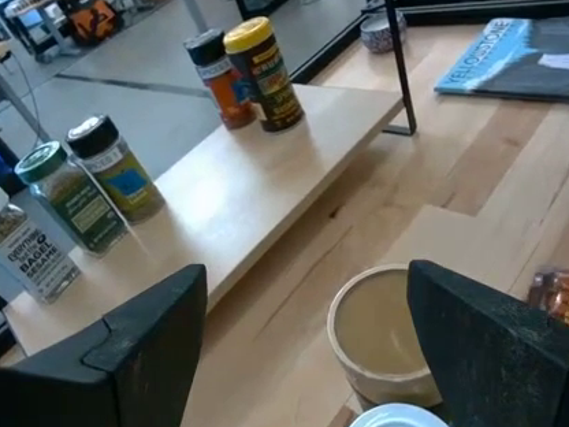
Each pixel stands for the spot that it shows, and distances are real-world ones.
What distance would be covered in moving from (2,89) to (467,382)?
142.21 inches

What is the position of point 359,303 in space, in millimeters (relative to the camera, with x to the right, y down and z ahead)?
(35, 42, 210)

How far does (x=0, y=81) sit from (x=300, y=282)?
11.029 ft

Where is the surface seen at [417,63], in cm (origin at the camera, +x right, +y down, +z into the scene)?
(17.3, -19.5, 58.0)

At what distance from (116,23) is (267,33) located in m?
5.913

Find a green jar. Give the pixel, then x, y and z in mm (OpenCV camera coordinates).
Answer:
[70,195], at (-191, -16, 385)

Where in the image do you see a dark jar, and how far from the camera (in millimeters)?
(116, 167), 400 millimeters

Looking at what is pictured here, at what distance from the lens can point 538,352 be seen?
64 millimetres

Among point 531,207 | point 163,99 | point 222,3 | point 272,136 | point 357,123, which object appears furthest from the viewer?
point 222,3

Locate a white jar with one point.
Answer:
(12, 240)

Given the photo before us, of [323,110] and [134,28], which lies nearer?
[323,110]

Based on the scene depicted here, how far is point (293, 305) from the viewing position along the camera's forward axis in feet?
1.190

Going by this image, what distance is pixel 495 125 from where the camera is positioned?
437 millimetres

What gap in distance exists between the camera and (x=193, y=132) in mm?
2798

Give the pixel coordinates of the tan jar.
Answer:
(382, 327)

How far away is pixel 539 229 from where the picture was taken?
0.336 meters

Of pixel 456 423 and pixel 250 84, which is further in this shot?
pixel 250 84

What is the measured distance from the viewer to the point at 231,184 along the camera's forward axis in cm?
43.6

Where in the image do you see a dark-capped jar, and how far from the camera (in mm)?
[218, 77], 479 mm

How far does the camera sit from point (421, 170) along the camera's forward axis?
1.404 feet

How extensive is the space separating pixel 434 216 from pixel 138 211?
0.275 m

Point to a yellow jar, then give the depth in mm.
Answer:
(268, 71), 437 mm

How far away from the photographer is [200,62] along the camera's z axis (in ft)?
1.545
